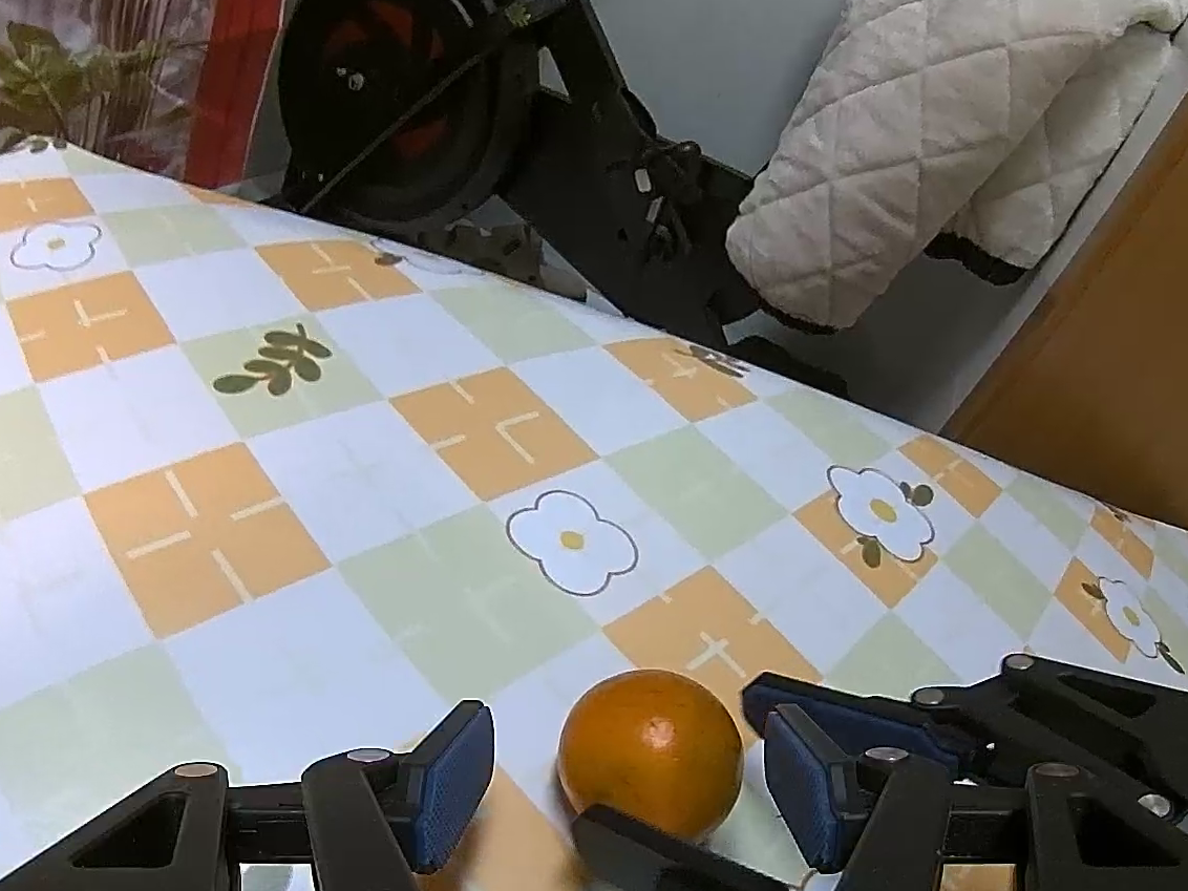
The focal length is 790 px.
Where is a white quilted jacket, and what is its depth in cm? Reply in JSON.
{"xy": [992, 59], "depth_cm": 52.7}
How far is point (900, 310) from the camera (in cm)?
108.2
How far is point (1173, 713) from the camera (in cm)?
14.3
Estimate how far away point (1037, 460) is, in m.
0.600
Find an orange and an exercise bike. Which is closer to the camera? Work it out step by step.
Orange: at (648, 745), depth ≈ 16.5 cm
Exercise bike: at (415, 102), depth ≈ 93.5 cm
Compare the depths: 16.5 < 93.5
Closer to the camera: orange
